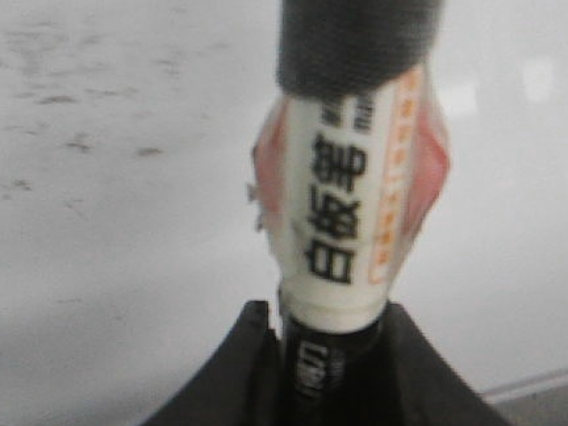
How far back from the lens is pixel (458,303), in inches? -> 11.4 inches from the camera.
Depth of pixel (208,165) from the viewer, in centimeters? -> It's about 21.0 centimeters away.
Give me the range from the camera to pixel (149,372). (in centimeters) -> Around 28.1 centimeters.
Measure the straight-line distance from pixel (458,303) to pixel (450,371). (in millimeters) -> approx 206 millimeters
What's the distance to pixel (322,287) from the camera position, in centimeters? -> Roughly 8.9 centimeters.
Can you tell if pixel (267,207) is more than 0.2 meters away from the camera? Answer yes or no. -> no
